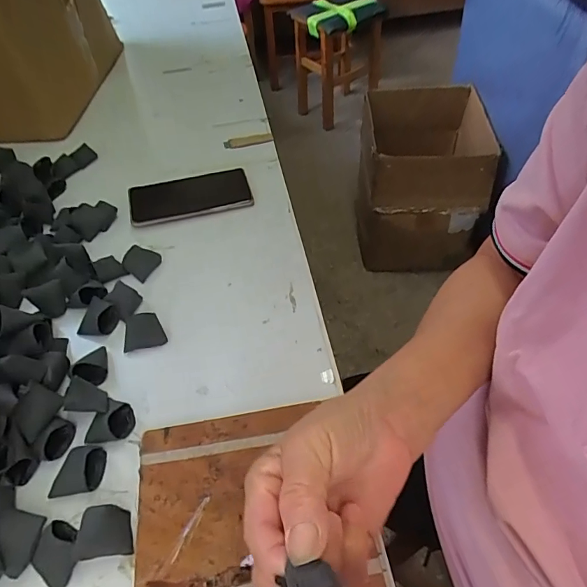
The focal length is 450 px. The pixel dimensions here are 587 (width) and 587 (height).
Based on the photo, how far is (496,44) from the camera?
4.363 ft

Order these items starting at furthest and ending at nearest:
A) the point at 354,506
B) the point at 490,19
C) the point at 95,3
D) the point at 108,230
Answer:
the point at 490,19
the point at 95,3
the point at 108,230
the point at 354,506

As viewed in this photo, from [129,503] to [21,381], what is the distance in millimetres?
155

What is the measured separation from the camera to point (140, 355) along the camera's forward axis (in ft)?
1.57

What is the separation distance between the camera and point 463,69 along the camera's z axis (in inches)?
54.85

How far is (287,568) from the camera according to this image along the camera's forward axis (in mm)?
186

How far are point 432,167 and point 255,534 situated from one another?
1139mm

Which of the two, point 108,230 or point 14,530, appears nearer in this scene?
point 14,530

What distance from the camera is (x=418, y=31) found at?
2.04 m

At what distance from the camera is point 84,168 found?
0.66 meters

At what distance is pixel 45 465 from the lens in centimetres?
39.1

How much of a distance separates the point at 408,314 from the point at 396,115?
1.908 feet

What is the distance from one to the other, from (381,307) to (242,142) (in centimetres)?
83.0

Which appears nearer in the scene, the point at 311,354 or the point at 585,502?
the point at 585,502

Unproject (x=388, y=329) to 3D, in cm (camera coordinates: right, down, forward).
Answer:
(28.8, 10.9, 136.0)

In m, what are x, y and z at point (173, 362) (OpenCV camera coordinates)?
(-0.130, 0.075, 0.488)

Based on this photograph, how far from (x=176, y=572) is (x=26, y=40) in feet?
2.82

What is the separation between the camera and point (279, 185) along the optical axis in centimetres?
61.7

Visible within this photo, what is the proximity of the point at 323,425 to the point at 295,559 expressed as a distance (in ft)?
0.21

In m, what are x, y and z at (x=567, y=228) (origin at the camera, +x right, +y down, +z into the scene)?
(0.147, -0.035, 0.241)

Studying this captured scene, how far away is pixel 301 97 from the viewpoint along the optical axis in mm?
2011

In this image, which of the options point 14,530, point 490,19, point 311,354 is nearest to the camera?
point 14,530

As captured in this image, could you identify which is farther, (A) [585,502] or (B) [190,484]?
(B) [190,484]
